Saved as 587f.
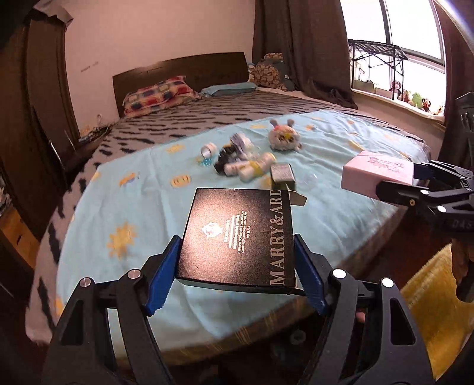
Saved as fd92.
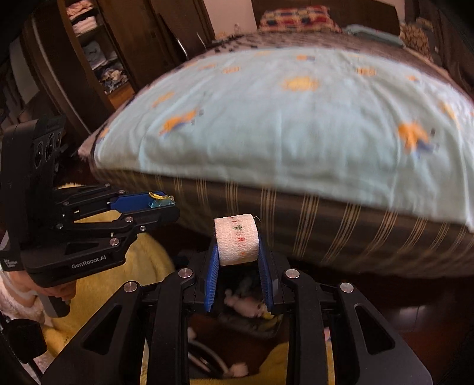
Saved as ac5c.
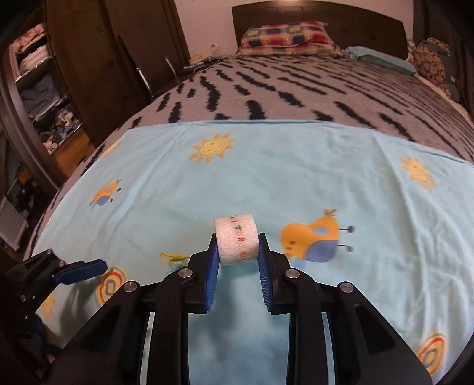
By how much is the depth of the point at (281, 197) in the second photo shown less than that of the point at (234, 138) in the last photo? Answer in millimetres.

90 millimeters.

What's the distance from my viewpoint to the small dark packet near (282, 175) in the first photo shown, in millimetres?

Roughly 293 millimeters.

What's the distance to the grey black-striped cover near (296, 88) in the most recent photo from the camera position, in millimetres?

Roughly 371 millimeters.

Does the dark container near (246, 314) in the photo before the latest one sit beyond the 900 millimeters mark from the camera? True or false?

False.

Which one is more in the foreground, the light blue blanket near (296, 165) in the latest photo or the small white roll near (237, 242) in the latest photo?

The small white roll.

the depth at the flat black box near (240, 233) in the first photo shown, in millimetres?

Roughly 107 millimeters.

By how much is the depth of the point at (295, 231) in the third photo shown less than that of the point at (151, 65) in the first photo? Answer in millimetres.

1219 millimeters.

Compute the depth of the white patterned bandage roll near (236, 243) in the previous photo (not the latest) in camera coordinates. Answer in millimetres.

Roughly 105 millimeters.

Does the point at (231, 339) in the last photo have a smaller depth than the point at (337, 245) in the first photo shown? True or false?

True.

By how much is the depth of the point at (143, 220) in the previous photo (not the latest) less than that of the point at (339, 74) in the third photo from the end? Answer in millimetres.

882 millimeters.

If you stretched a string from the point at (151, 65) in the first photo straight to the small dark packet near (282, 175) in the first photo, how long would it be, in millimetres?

Roughly 1873 millimeters.

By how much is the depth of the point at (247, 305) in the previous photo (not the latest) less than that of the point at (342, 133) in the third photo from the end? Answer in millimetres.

67 millimeters.

